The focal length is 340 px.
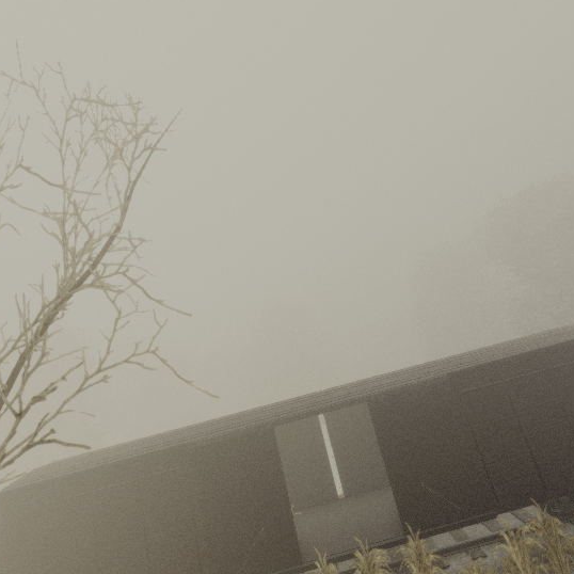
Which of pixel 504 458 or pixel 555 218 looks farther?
pixel 555 218

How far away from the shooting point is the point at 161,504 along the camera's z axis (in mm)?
9830

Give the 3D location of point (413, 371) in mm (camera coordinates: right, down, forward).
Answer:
(4050, 2687, 10929)

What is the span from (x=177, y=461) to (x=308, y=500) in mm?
5382

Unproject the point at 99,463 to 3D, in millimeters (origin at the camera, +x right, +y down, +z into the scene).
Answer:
(-5353, 5048, 10320)

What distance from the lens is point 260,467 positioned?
9.80m

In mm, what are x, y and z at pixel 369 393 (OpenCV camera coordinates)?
(2423, 3067, 10043)

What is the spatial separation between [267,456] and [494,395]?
6667 millimetres

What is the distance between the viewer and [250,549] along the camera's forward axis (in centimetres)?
941

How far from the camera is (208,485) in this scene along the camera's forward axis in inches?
386

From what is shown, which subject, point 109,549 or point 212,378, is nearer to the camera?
point 109,549

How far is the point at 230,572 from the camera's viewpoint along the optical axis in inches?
368

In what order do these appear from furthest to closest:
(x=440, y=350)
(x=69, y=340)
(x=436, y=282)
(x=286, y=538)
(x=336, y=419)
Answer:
(x=440, y=350) > (x=436, y=282) > (x=69, y=340) > (x=336, y=419) > (x=286, y=538)

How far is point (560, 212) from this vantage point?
3027 cm

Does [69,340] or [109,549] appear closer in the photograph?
[109,549]

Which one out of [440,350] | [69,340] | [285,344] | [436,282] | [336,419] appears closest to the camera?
[336,419]

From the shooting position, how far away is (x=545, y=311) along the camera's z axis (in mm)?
32230
